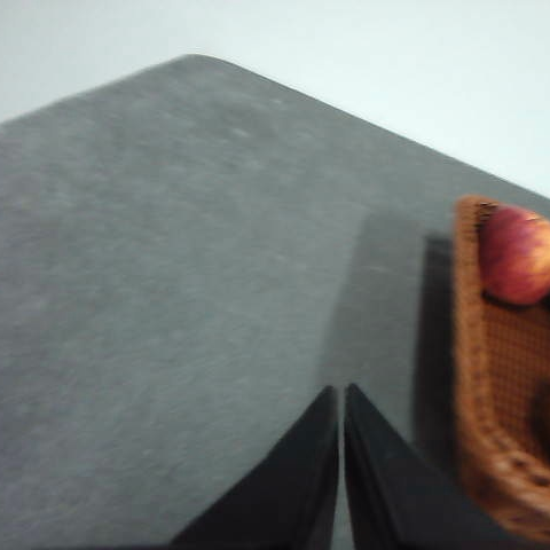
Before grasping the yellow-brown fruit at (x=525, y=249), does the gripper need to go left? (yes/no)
No
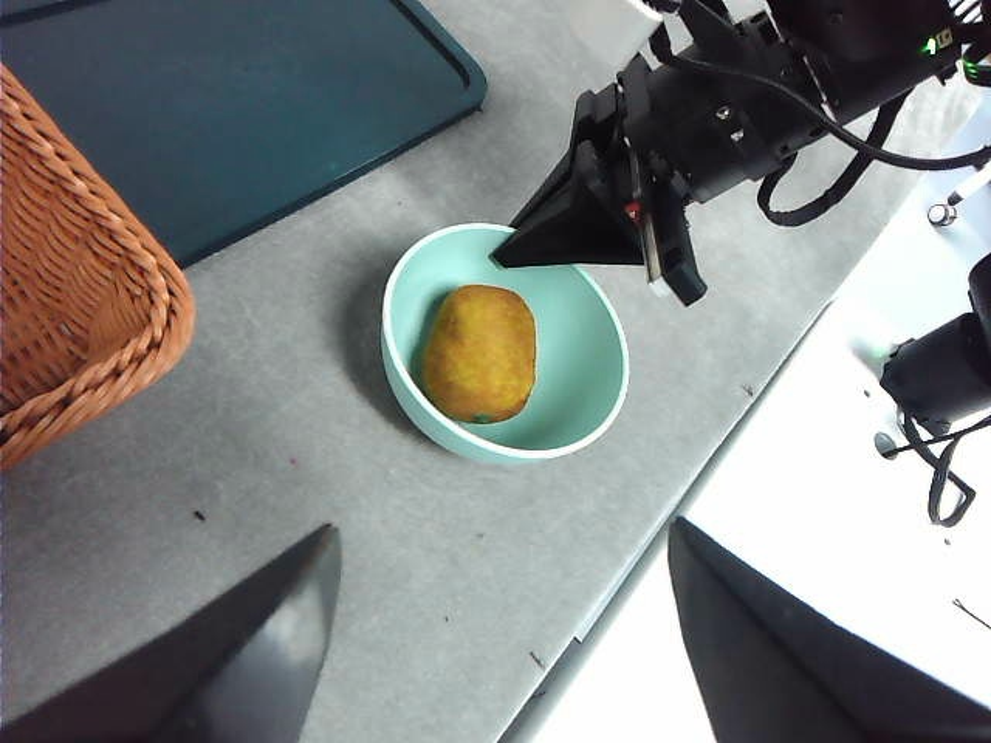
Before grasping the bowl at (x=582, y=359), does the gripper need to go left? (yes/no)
No
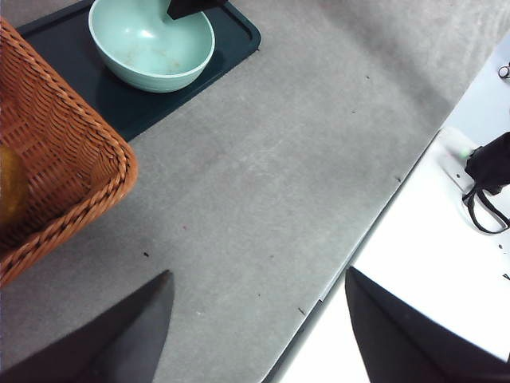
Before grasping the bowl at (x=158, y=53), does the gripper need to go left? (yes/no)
Yes
